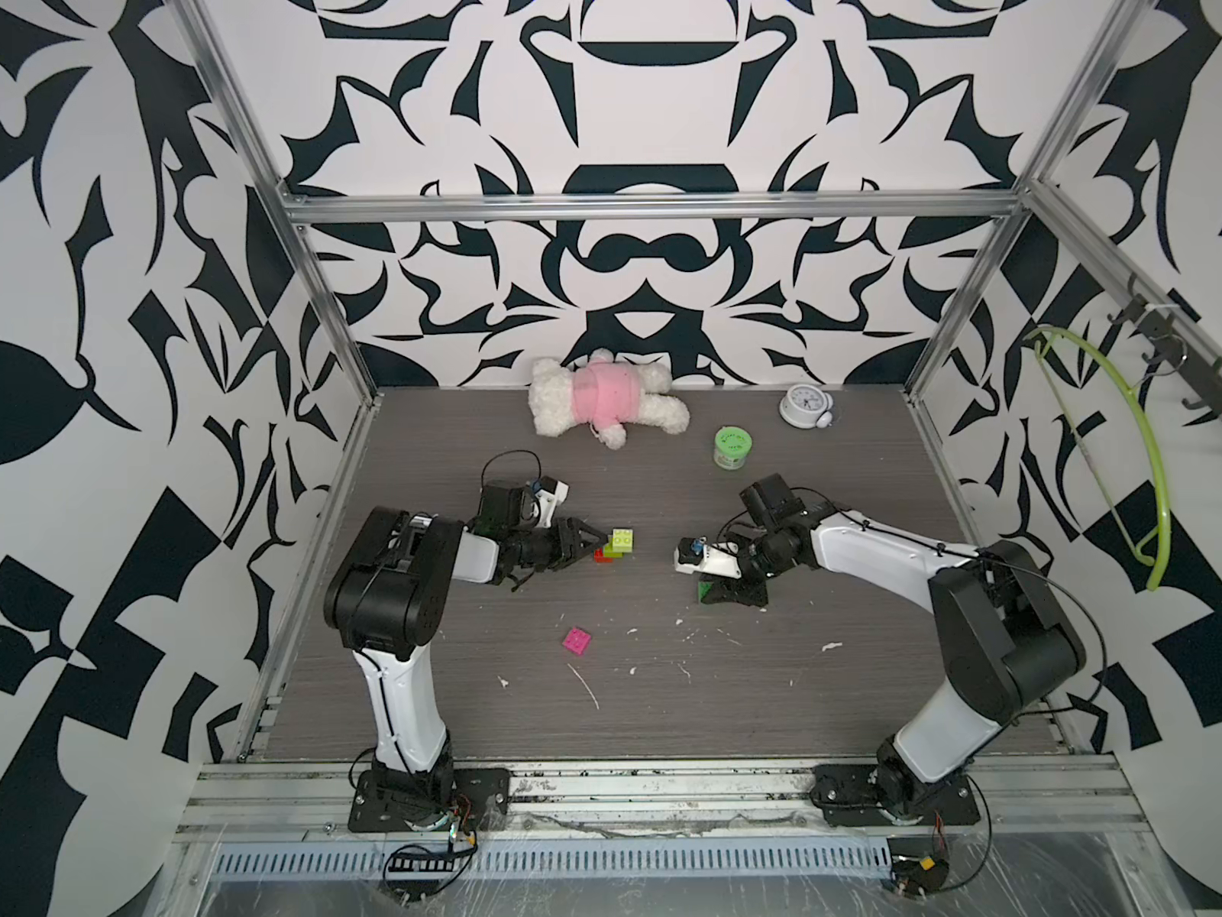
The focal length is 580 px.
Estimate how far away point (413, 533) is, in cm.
60.2
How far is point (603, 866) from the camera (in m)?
0.712
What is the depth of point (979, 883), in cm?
70.2
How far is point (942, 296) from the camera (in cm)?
110.4
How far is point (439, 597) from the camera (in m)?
0.559
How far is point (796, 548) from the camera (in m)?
0.691
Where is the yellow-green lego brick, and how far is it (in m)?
(621, 542), 0.938 m
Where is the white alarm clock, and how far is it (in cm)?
(806, 405), 116.0 cm
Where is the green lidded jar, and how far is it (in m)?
(733, 442), 1.085 m
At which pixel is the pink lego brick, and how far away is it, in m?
(576, 640), 0.871 m
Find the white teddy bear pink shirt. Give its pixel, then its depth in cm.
(606, 396), 109.9 cm
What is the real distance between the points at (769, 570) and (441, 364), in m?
0.802
